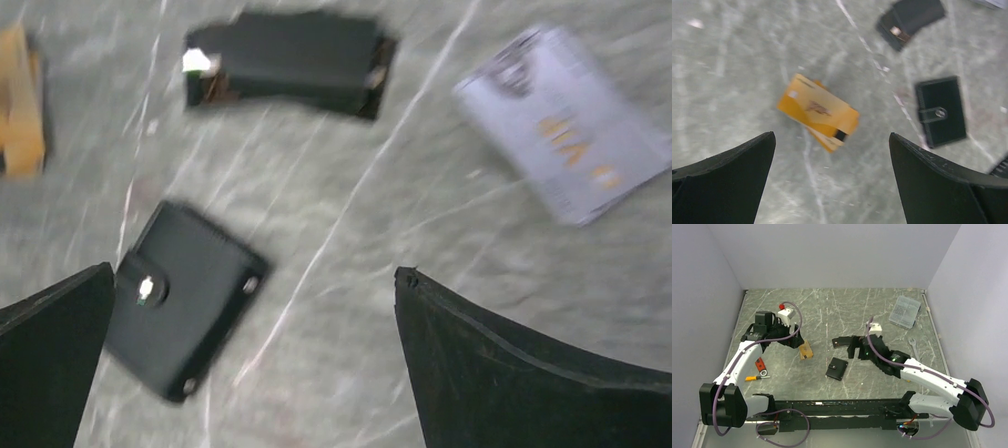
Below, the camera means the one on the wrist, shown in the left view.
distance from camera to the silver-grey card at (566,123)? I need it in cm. 24 centimetres
